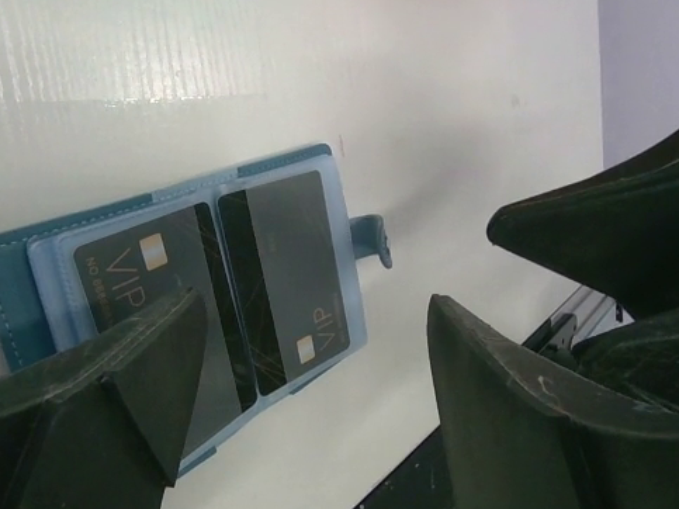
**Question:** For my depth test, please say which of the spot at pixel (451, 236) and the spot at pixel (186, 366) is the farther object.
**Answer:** The spot at pixel (451, 236).

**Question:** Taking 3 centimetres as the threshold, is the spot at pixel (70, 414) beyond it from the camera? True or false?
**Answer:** True.

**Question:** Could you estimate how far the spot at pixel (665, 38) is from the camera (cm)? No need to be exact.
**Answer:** Roughly 63 centimetres.

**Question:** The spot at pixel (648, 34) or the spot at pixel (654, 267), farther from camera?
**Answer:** The spot at pixel (648, 34).

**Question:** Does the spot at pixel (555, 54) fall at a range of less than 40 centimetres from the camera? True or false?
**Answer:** False.

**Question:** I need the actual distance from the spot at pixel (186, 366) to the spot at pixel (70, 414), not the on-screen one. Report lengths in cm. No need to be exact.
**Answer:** Roughly 6 centimetres.

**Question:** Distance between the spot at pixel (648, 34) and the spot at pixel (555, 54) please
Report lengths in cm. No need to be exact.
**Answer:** Roughly 21 centimetres.

